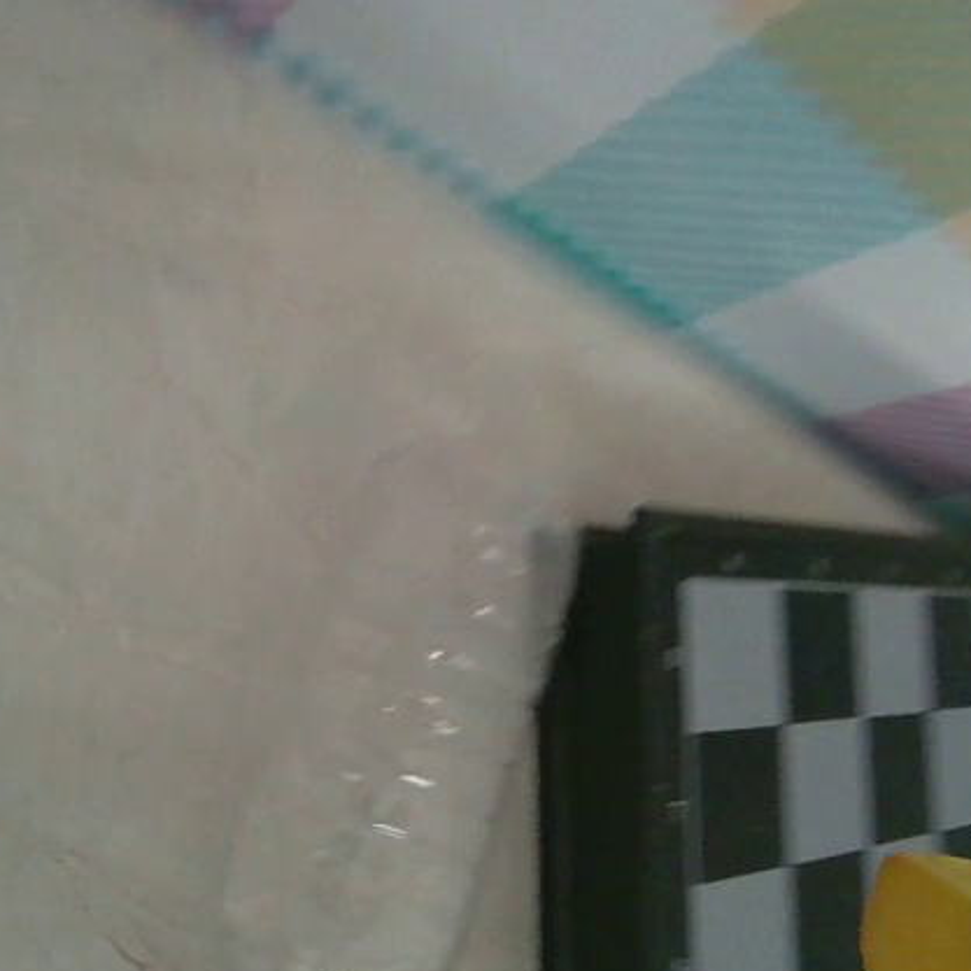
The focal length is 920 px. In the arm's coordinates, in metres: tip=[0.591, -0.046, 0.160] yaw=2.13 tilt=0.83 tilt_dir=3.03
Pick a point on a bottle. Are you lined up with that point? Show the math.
Bottle: pixel (371, 816)
Where the gripper would land if it went straight down: (69, 807)
Offset right in the image ≈ 0.075 m
Offset up in the image ≈ -0.007 m
Image right, in the arm's axes = (cos(yaw), sin(yaw)) = (cos(2.13), sin(2.13)) = (-0.531, 0.848)
Image up, in the arm's axes = (-sin(yaw), cos(yaw)) = (-0.848, -0.531)
Move = offset right · image right + offset up · image up = 0.075 · (-0.531, 0.848) + (-0.007) · (-0.848, -0.531) = (-0.034, 0.067) m
New position = tip + move = (0.591, -0.046) + (-0.034, 0.067) = (0.557, 0.021) m
Length of the move = √((-0.034)² + 0.067²) = 0.075 m
Lined up (within 0.02 m)? 0.075 ≥ 0.02, so no
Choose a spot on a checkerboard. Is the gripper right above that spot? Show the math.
Checkerboard: pixel (785, 709)
Where the gripper would land if it went straight down: (69, 807)
Offset right in the image ≈ 0.187 m
Offset up in the image ≈ 0.020 m
Image right, in the arm's axes = (cos(yaw), sin(yaw)) = (cos(2.13), sin(2.13)) = (-0.531, 0.848)
Image up, in the arm's axes = (-sin(yaw), cos(yaw)) = (-0.848, -0.531)
Move = offset right · image right + offset up · image up = 0.187 · (-0.531, 0.848) + 0.020 · (-0.848, -0.531) = (-0.116, 0.148) m
New position = tip + move = (0.591, -0.046) + (-0.116, 0.148) = (0.475, 0.102) m
Length of the move = √((-0.116)² + 0.148²) = 0.188 m
Lined up (within 0.02 m)? 0.188 ≥ 0.02, so no
